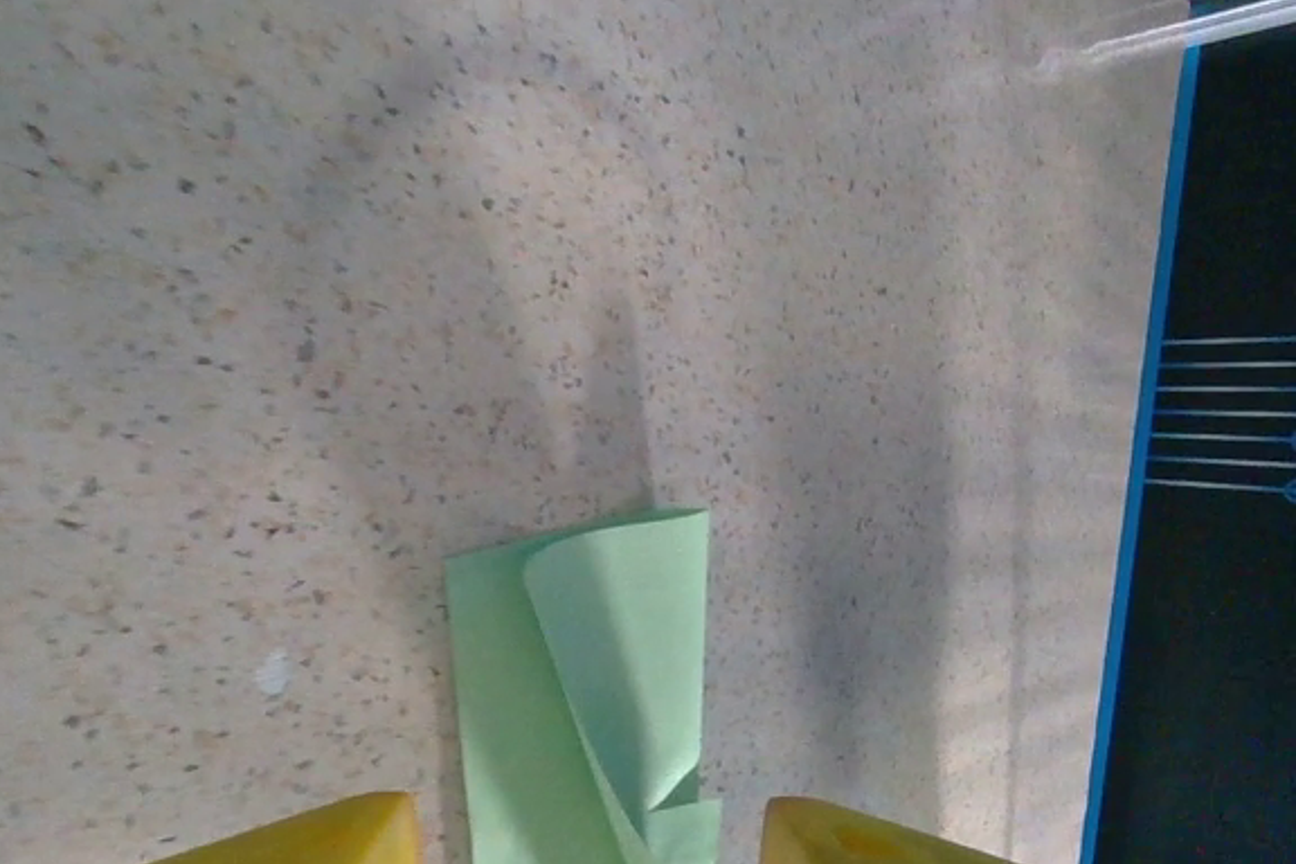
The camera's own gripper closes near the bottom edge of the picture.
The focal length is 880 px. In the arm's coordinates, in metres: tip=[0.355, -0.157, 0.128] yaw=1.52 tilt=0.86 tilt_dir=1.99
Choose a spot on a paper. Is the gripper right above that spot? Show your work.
Paper: pixel (579, 624)
Where the gripper would land: (170, 642)
Offset right in the image ≈ 0.114 m
Offset up in the image ≈ -0.015 m (measured parallel to the ground, though from here the point appears above the landing spot)
Image right, in the arm's axes = (cos(yaw), sin(yaw)) = (cos(1.52), sin(1.52)) = (0.051, 0.999)
Image up, in the arm's axes = (-sin(yaw), cos(yaw)) = (-0.999, 0.051)
Move = offset right · image right + offset up · image up = 0.114 · (0.051, 0.999) + (-0.015) · (-0.999, 0.051) = (0.021, 0.113) m
Goal = tip + move = (0.355, -0.157) + (0.021, 0.113) = (0.376, -0.044) m
Distance to move = √(0.021² + 0.113²) = 0.115 m
Lined up (within 0.02 m)? 0.115 ≥ 0.02, so no
